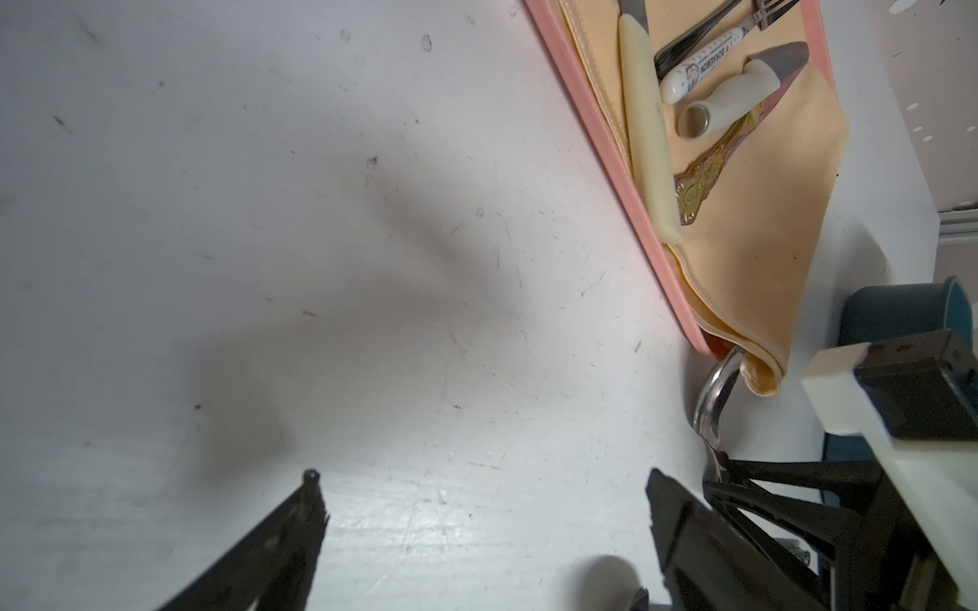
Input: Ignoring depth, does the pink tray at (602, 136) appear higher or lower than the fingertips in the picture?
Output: higher
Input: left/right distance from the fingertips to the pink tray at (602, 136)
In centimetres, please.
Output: right by 5.4
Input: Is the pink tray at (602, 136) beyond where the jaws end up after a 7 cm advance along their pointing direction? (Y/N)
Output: Y
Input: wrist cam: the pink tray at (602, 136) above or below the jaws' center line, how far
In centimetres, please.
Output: up by 7.9
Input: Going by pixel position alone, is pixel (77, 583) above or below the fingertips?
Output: below
